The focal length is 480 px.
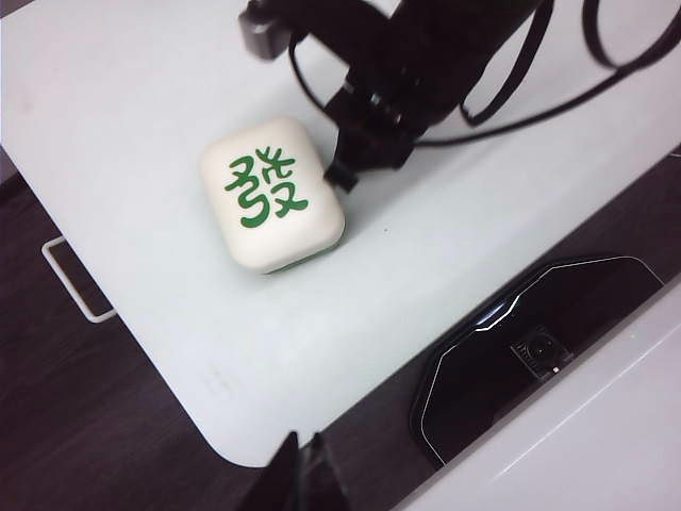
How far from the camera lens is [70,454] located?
1059mm

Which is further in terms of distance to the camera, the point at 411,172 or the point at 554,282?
the point at 554,282

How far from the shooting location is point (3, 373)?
110.2cm

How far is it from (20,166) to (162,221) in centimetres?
13.9

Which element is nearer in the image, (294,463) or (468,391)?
(294,463)

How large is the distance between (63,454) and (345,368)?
98.7 centimetres

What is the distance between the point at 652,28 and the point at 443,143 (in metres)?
0.198

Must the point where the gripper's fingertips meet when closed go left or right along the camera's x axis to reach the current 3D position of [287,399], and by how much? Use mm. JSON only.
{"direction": "left", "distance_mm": 39}

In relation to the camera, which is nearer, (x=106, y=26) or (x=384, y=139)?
(x=384, y=139)

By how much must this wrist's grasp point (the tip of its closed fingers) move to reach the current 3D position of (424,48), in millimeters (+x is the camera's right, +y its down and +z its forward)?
(46, -141, 146)

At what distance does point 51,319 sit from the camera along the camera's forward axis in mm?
1115

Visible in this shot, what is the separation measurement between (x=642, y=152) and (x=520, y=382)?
2.045 ft

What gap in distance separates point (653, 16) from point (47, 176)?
0.529 metres

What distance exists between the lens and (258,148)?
344 millimetres

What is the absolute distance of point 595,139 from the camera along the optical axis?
1.277 feet

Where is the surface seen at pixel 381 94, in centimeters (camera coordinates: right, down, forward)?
(1.8, -9.0, 26.7)

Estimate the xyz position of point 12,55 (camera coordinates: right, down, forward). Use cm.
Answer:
(-30.6, -18.2, 43.6)

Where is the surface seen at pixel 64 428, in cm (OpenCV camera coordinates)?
(-62.9, 37.9, 107.0)

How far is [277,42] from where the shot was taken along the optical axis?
271 millimetres

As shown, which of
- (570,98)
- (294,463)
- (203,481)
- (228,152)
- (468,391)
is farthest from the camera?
(203,481)

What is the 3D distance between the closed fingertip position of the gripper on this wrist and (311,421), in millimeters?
294

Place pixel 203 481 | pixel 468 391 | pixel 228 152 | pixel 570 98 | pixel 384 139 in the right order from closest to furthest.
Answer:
pixel 384 139
pixel 228 152
pixel 570 98
pixel 468 391
pixel 203 481

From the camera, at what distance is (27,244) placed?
115.5 centimetres

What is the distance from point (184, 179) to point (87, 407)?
88.9 centimetres

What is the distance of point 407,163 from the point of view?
398mm

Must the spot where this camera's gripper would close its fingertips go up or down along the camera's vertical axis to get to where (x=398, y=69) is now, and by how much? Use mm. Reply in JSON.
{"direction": "up", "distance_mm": 136}

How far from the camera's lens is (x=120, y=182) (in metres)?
0.414
